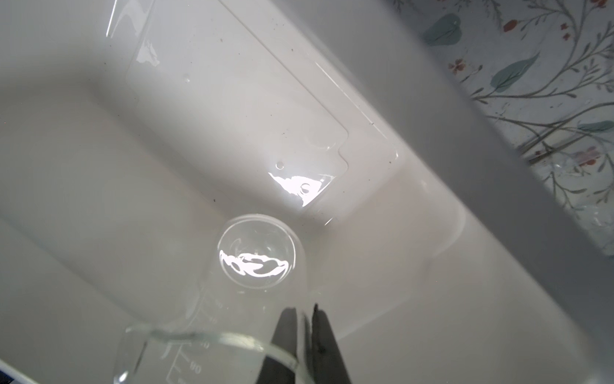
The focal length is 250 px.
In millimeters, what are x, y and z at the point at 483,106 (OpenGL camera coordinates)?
(140, 63, -196)

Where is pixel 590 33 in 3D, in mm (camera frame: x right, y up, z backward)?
(192, 101, -166)

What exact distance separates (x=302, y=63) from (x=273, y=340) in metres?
0.19

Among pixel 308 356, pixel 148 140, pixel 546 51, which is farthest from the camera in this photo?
pixel 148 140

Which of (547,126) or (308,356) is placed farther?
(547,126)

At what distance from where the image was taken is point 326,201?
0.26 m

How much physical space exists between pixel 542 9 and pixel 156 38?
0.30 metres

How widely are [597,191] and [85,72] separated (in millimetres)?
466

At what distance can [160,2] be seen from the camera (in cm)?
20.4

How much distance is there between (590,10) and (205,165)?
0.32 m

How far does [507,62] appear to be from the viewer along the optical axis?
18.1cm

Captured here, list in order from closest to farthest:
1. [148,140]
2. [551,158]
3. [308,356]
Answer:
[308,356] → [551,158] → [148,140]

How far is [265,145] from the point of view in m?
0.24

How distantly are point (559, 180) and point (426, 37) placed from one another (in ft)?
0.52

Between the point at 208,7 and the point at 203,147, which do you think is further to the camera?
the point at 203,147

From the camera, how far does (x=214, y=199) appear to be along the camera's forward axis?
10.67 inches

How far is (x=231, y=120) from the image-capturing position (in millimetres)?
238

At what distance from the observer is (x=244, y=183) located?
0.865ft

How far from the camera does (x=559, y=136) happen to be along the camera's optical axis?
0.20 meters

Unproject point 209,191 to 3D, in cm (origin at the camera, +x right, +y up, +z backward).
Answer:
(-10.7, 0.1, -27.0)

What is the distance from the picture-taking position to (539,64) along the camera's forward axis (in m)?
0.18

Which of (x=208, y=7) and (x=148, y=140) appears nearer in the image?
(x=208, y=7)
